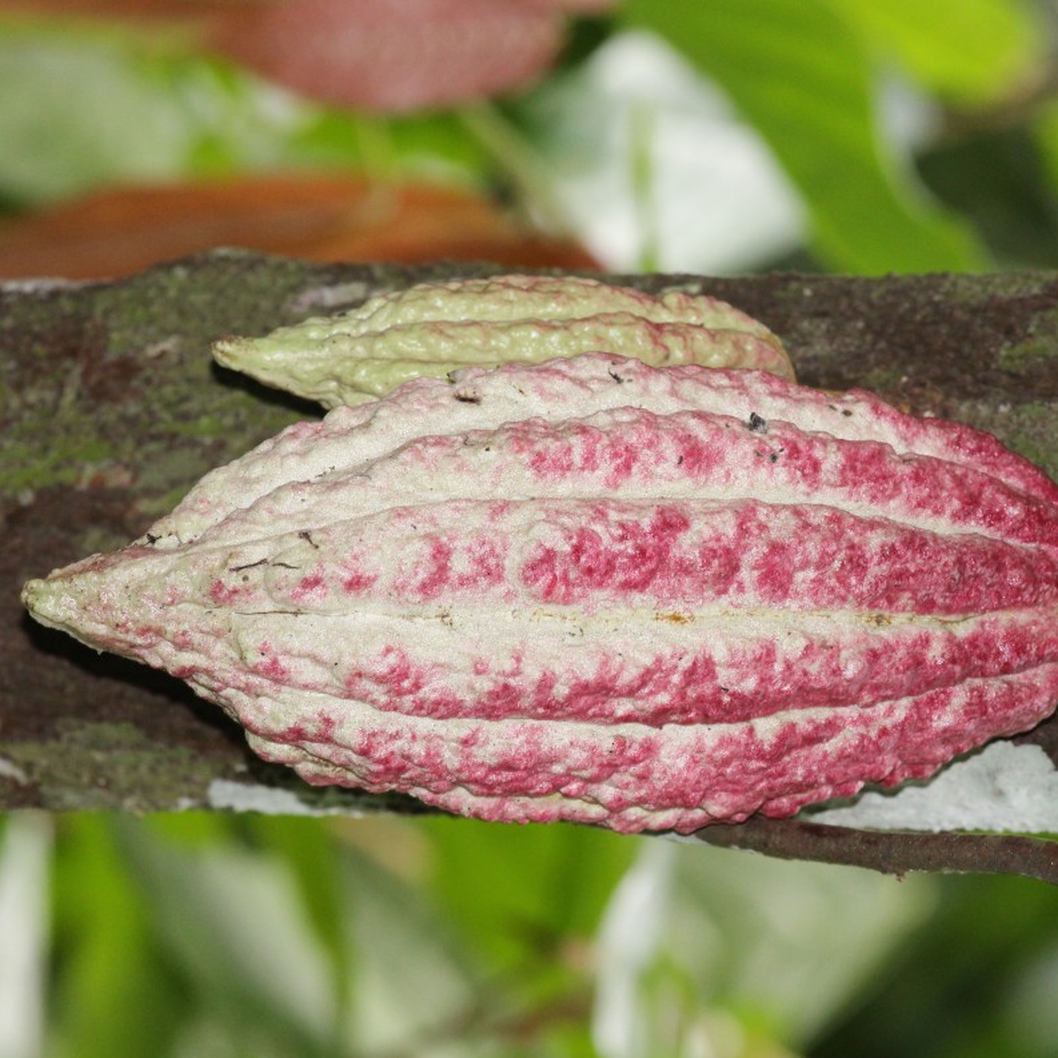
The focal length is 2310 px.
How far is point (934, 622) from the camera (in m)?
0.352
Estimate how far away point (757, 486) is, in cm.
34.5
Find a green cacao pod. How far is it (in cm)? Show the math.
Position in the image: (494, 334)
Opposite edges: (215, 352), (758, 323)
Size in pixels = sqrt((758 - 215)^2 + (352 - 323)^2) = 544 px
Physical size ≈ 8.5 cm
Depth = focal length * physical size / size in pixels = 2310 * 8.5 / 544 = 36.1 cm
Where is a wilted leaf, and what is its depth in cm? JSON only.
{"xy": [251, 226], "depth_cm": 58.5}
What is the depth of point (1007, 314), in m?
0.388
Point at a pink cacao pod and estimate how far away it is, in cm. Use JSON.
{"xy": [610, 594], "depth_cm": 33.7}
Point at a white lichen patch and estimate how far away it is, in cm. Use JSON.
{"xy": [978, 799], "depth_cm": 37.7}
